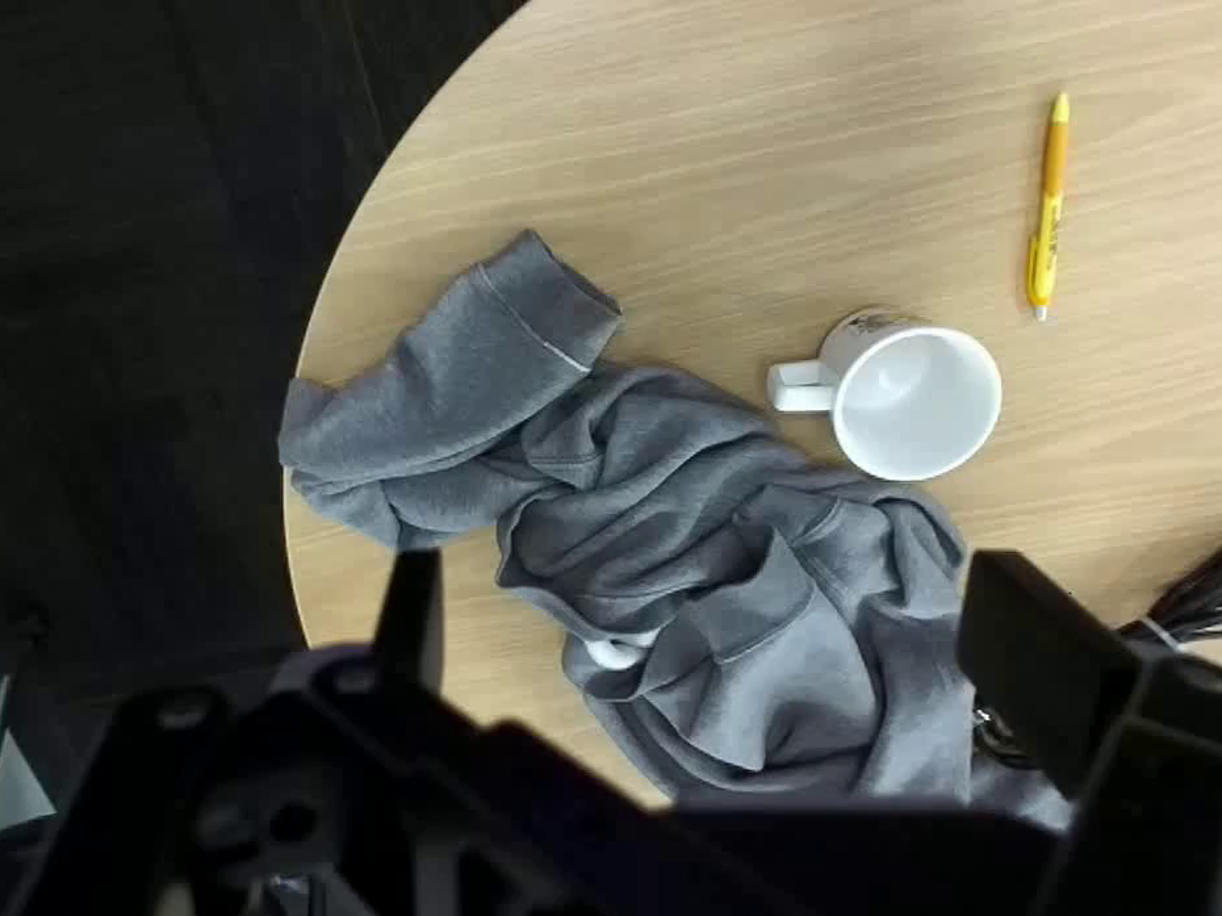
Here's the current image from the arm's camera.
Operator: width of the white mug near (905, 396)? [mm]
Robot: Roughly 113 mm.
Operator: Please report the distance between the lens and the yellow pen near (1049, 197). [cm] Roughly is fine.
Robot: The yellow pen near (1049, 197) sits about 59 cm away.
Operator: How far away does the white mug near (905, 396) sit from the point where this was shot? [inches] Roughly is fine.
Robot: 24 in, roughly.
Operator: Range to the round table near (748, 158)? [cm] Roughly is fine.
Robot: It's roughly 59 cm from the lens.
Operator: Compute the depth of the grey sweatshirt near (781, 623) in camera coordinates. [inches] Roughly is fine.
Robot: Approximately 24 in.
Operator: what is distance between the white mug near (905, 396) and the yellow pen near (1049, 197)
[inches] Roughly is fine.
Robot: Somewhere around 6 in.
